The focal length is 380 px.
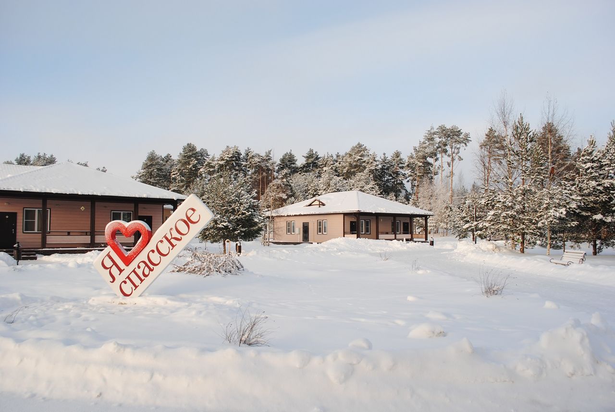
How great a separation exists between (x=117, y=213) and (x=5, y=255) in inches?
406

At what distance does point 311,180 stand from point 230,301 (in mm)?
53647

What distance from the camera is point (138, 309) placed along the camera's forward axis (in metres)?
6.79

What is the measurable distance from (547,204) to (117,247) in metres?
22.8

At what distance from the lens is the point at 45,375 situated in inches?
167

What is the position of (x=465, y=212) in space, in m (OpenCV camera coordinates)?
(17.55, 0.72, 42.31)

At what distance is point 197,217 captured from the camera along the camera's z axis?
290 inches

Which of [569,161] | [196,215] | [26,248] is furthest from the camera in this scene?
[569,161]

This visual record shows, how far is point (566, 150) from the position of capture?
1078 inches

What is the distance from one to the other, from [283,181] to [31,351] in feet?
178

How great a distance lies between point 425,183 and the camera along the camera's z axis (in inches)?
2430

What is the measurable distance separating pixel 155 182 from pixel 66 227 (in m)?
41.7

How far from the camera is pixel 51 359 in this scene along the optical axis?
4379 mm

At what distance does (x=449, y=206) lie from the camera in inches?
2149

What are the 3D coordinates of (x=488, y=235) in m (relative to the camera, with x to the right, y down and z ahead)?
(12.96, 2.08, 27.34)

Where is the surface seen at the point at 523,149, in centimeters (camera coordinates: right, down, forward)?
(1409, -367, 2484)

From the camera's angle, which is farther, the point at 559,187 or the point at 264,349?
the point at 559,187

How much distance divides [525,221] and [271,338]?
23086mm

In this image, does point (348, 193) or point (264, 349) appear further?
point (348, 193)

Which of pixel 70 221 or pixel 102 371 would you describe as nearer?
pixel 102 371

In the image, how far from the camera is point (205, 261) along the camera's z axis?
10406 millimetres

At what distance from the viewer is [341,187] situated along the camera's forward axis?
56.4m

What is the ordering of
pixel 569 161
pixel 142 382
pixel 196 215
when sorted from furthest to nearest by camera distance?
pixel 569 161 > pixel 196 215 > pixel 142 382
